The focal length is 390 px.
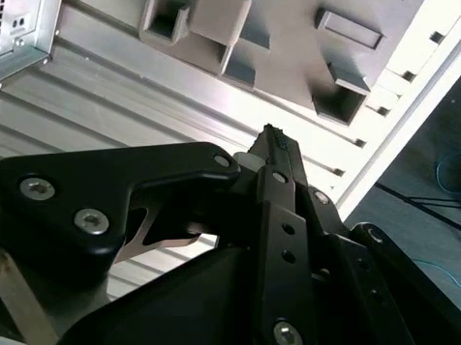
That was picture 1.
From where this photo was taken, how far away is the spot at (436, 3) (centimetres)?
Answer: 31.5 cm from the camera.
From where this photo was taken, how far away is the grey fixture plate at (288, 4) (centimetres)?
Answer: Maybe 32.1 cm.
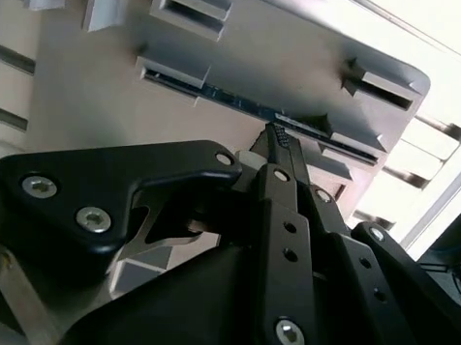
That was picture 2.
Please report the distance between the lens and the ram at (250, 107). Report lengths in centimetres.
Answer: Roughly 21.4 cm.
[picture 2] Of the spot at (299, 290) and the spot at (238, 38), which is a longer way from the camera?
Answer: The spot at (238, 38), I'd say.
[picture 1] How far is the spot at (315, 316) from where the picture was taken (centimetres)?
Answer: The camera is 7.2 cm from the spot at (315, 316).
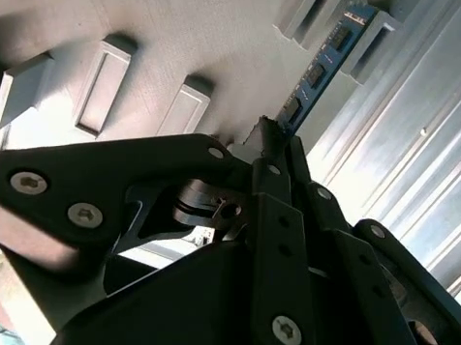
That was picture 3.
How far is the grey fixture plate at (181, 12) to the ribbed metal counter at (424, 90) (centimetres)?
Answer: About 15.2 cm, straight-line.
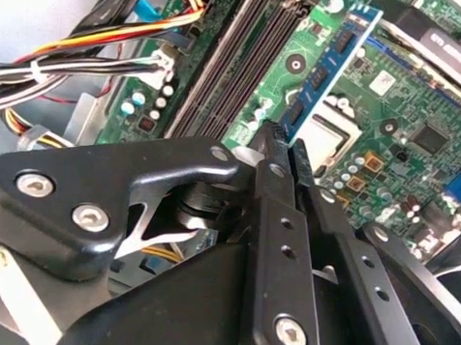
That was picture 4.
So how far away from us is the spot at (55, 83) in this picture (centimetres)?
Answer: I'd say 19.1 cm.
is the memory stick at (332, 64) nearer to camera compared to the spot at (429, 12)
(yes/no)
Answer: yes
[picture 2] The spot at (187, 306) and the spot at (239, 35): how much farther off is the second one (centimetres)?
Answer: About 14.0 cm further away.
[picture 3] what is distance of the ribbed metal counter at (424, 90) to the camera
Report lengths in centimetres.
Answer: About 23.1 cm.
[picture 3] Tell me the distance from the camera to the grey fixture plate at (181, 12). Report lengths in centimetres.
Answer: That's 20.4 cm.
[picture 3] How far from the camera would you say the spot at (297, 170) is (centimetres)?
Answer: Somewhere near 13.3 cm.
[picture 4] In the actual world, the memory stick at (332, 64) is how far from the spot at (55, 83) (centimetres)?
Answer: ~13.2 cm
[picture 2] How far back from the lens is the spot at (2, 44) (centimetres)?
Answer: Somewhere near 22.7 cm.
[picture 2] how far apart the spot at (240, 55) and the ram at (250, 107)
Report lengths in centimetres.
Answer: Just about 3.0 cm.
